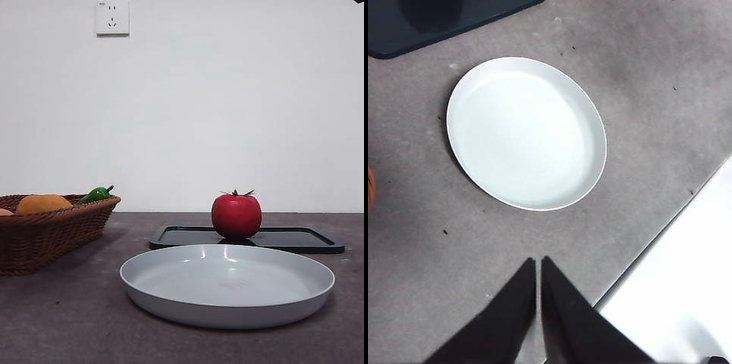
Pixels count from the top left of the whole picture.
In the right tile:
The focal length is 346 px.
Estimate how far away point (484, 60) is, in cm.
41.5
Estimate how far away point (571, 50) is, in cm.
47.1
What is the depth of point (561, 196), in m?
0.386
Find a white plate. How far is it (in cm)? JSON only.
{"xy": [526, 132], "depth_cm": 39.9}
